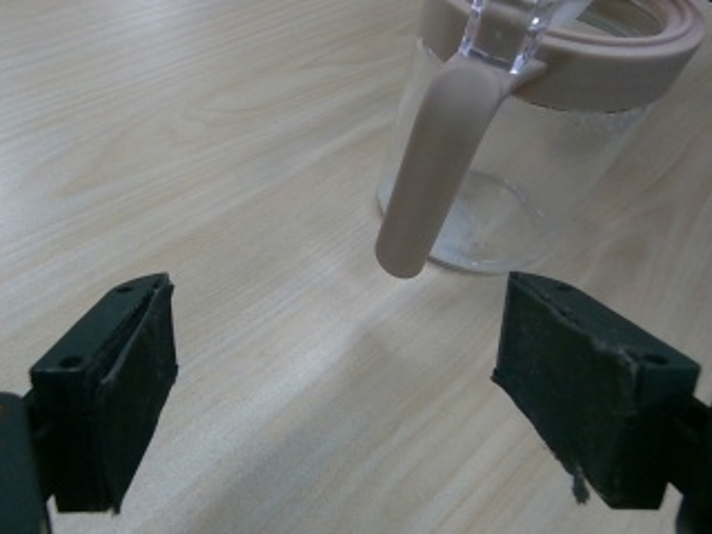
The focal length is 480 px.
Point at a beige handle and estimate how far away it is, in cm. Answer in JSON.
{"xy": [468, 90], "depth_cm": 11.8}
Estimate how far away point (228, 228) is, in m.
0.201
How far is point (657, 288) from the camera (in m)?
0.198
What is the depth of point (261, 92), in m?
0.269
